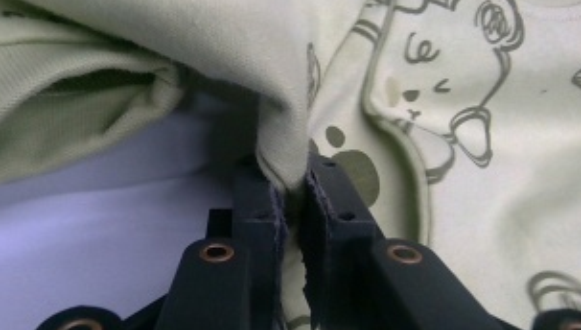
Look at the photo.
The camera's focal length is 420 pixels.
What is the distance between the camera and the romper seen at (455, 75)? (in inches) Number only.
6
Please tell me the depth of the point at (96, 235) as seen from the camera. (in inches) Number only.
4
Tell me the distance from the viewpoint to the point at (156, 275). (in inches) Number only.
4
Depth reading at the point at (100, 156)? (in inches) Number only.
4
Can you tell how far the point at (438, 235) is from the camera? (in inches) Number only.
4
